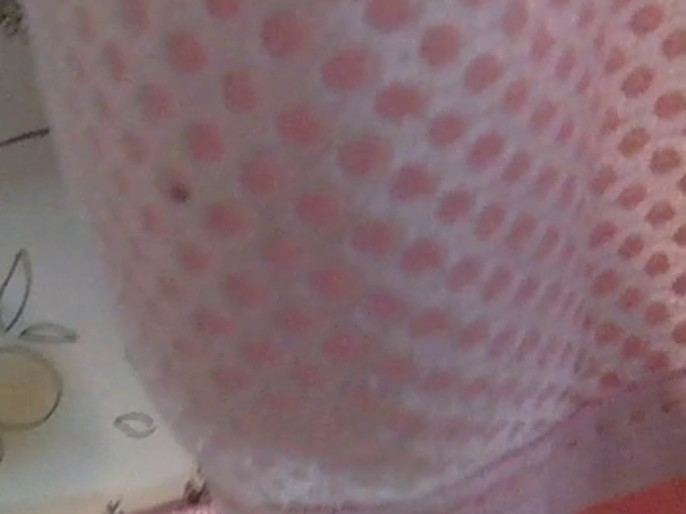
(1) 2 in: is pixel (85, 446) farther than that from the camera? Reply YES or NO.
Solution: YES
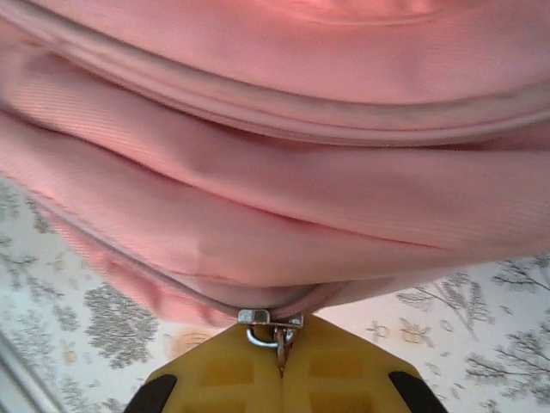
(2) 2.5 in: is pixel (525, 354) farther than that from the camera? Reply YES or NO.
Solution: YES
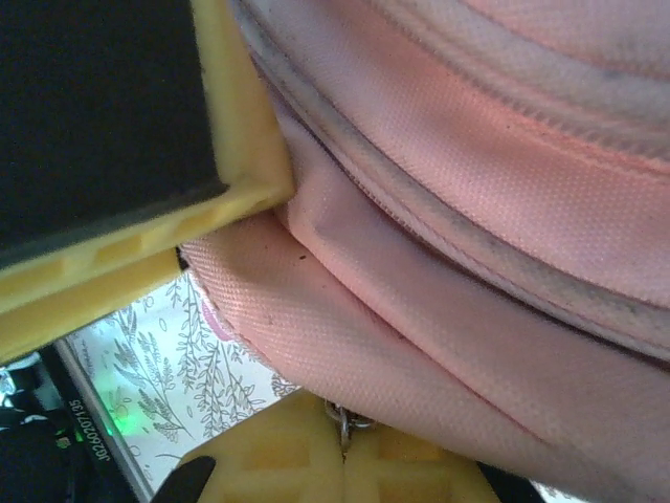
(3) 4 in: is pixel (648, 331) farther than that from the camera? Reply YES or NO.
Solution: NO
